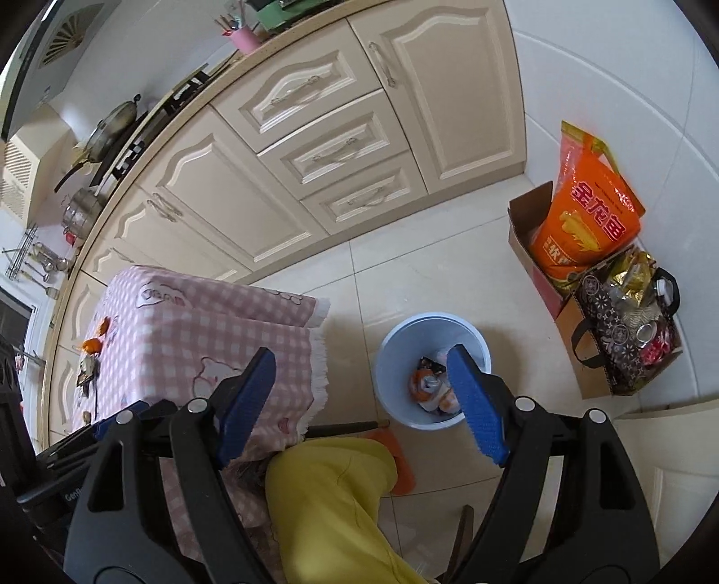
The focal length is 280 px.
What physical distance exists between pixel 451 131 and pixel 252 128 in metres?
0.583

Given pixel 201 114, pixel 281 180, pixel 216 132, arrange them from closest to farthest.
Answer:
pixel 201 114 → pixel 216 132 → pixel 281 180

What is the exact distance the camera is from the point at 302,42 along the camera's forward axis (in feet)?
1.527

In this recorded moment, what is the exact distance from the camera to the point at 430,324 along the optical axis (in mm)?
602

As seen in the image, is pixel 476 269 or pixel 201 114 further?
pixel 476 269

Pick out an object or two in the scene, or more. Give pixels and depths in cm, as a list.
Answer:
- open cardboard box (526, 225): 73.7 cm
- orange bag (584, 225): 48.5 cm

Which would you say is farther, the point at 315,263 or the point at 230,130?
the point at 315,263

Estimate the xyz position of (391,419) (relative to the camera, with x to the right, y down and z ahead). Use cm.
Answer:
(8.9, 42.8, 74.8)

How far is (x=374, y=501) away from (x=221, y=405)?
0.387 meters

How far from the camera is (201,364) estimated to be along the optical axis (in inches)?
10.10

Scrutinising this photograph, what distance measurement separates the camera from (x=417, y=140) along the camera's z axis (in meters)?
0.756

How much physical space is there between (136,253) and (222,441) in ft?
4.211

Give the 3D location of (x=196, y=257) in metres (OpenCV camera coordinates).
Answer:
(-0.703, -0.082, 1.034)

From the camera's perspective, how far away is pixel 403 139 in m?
0.749

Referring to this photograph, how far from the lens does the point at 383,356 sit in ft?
1.926

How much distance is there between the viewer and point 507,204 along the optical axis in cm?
89.6

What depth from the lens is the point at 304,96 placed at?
59.4cm

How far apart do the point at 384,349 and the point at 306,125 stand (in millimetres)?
609
